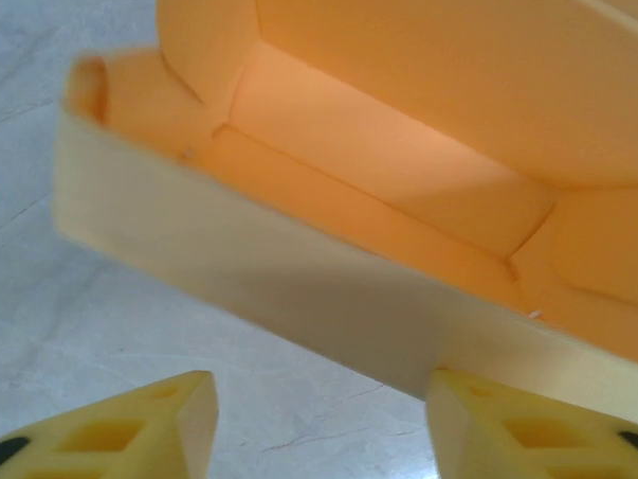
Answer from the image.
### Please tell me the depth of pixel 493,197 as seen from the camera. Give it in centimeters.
The estimated depth of pixel 493,197 from the camera is 17.8 centimetres.

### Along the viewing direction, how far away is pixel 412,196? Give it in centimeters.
Pixel 412,196 lies at roughly 17.8 centimetres from the camera.

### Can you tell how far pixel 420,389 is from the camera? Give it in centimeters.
From the lens, pixel 420,389 is about 9.7 centimetres away.

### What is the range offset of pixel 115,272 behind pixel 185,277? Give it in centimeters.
The depth of pixel 115,272 minus the depth of pixel 185,277 comes out to 9.9 centimetres.

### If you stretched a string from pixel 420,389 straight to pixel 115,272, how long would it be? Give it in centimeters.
Pixel 115,272 lies at a distance from pixel 420,389 of about 15.2 centimetres.

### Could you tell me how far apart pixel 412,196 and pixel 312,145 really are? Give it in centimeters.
The vector from pixel 412,196 to pixel 312,145 has a length of 4.8 centimetres.

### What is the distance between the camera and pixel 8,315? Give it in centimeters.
Looking through the camera, pixel 8,315 is about 19.0 centimetres away.

